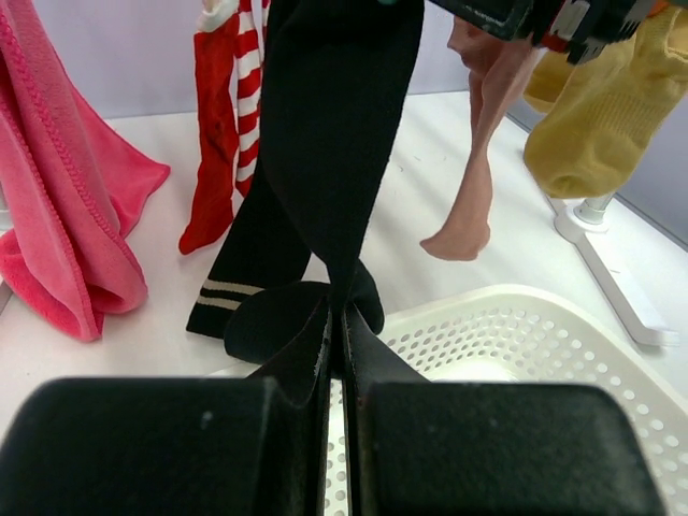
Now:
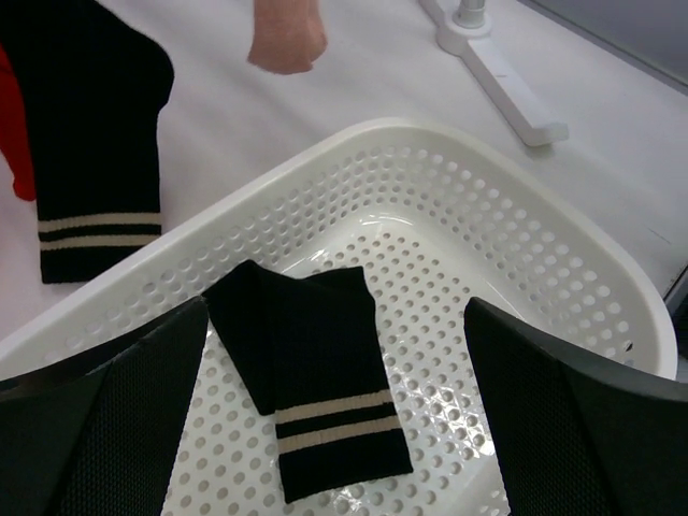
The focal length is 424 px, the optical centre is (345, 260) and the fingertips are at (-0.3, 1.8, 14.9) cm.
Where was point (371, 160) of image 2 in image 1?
[500, 318]
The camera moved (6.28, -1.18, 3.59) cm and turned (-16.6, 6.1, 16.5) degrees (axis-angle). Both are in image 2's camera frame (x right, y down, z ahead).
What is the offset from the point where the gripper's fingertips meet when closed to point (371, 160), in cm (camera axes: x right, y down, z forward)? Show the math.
In image 1: (500, 318)
Lens distortion: small
Without the rotation = (500, 318) rotated by (16.6, -6.1, -16.5) degrees = (445, 156)
Disparity in x = 445 - 371 = 74 px
Pixels from centre = 445 - 345 = 100 px
Depth = (focal length × move right - pixels from centre × move ahead) / disparity = (424 × 6.28 - 100 × 3.59) / 74 = (2662.72 - 359) / 74 = 2303.72 / 74 = 31.1 cm
Right of the camera = (x - centre x) × depth / focal length = (371 - 345) × 31.1 / 424 = 1.9 cm
Down from the camera = (y - centre y) × depth / focal length = (160 - 260) × 31.1 / 424 = -7.3 cm
From the fingertips = (right, down, depth) - fingertips = (1.9, -7.3, 31.1) - (-0.3, 1.8, 14.9) = (2.2, -9.1, 16.2) cm
Would the fingertips close on that exact spot? no
